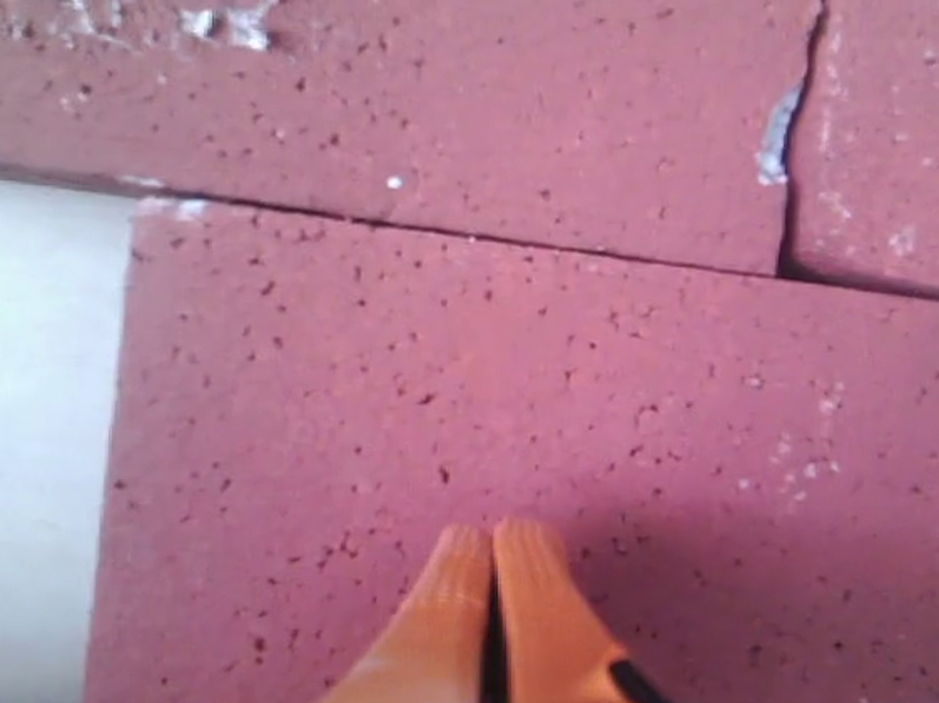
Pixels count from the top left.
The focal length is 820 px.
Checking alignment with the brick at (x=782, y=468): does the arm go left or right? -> Right
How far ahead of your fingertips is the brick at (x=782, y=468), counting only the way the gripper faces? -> 35 mm
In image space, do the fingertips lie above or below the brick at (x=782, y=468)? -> Below
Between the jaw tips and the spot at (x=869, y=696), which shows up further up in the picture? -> The jaw tips
